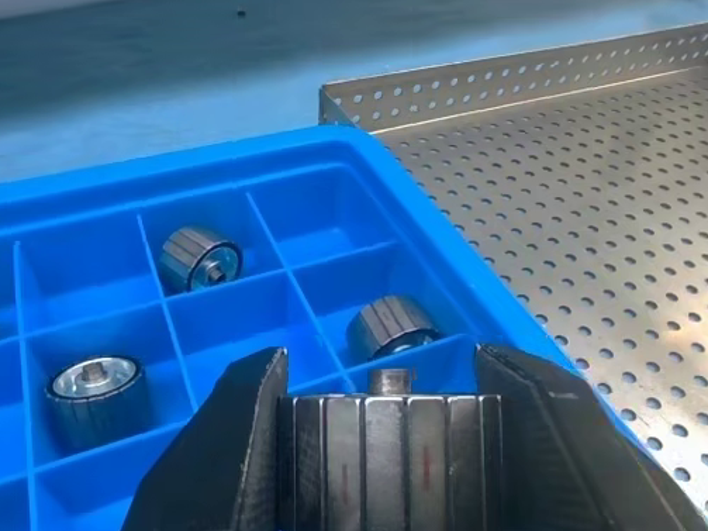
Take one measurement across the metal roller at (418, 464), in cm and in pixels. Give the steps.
Physical size ≈ 3.2 cm
Endpoints: (279, 464), (501, 464)
Size in the image = 501 − 279 = 222 px
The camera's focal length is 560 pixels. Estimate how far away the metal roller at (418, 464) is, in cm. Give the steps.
Depth = focal length × physical size ÷ size in the image = 560 × 3.2 ÷ 222 = 8.1 cm
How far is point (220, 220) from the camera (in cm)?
25.9
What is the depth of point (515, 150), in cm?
36.3
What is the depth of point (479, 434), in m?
0.077
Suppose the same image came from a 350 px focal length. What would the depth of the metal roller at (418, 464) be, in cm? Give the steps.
Depth = focal length × physical size ÷ size in the image = 350 × 3.2 ÷ 222 = 5.0 cm
